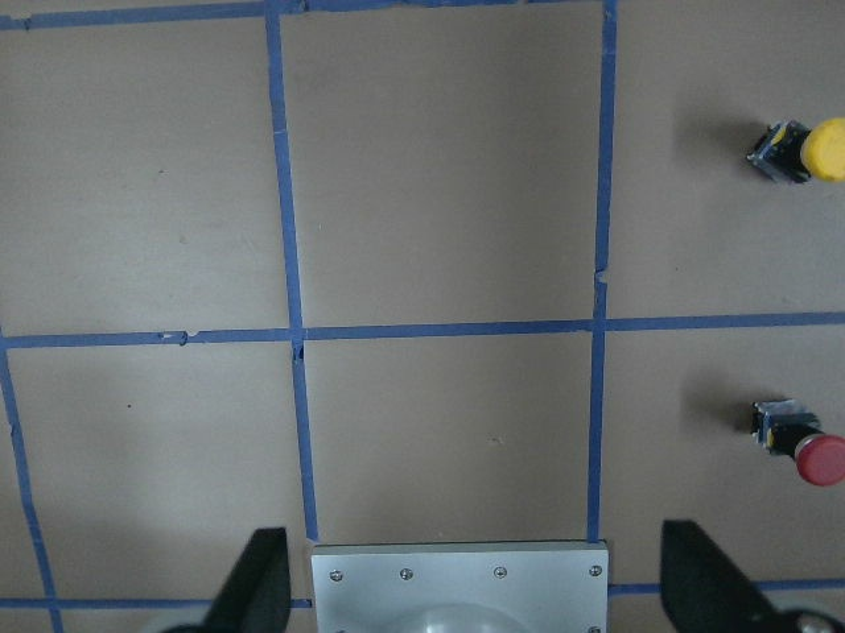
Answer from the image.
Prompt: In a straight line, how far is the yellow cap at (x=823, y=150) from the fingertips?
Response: approx. 35.1 cm

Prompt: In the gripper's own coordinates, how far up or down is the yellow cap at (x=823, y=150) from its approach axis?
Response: 13.4 cm up

